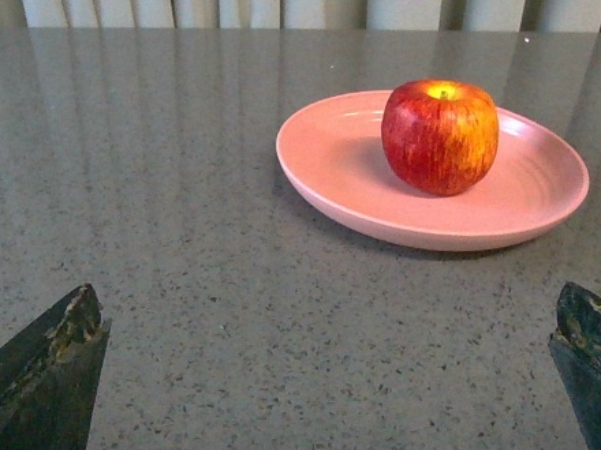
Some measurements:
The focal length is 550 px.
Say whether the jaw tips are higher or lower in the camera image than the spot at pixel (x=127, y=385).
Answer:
higher
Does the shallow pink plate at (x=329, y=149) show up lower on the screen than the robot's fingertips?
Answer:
no
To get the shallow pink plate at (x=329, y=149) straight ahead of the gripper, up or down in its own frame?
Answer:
down
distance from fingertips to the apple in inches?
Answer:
9.1
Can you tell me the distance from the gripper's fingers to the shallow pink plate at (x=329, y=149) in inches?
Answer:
11.7
